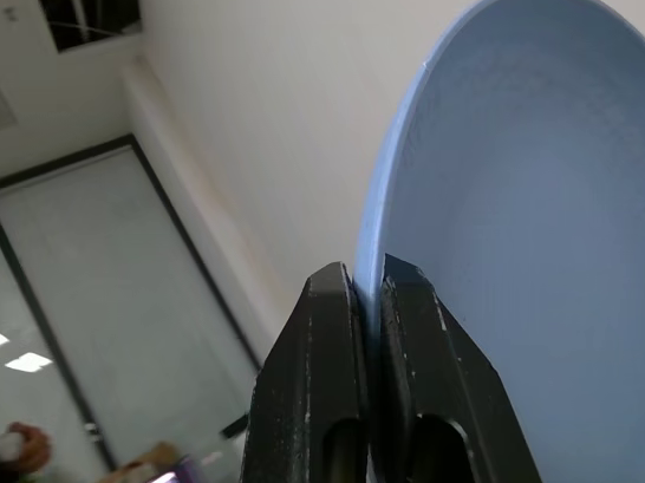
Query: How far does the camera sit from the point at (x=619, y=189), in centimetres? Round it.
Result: Approx. 17 centimetres
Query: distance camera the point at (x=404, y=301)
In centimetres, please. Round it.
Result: Approx. 8 centimetres
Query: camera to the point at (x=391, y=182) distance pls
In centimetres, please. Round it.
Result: Approx. 8 centimetres
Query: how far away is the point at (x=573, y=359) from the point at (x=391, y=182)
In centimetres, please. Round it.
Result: Approx. 11 centimetres
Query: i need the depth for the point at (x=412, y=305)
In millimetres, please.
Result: Approx. 74 millimetres
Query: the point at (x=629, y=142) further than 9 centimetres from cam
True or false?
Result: True
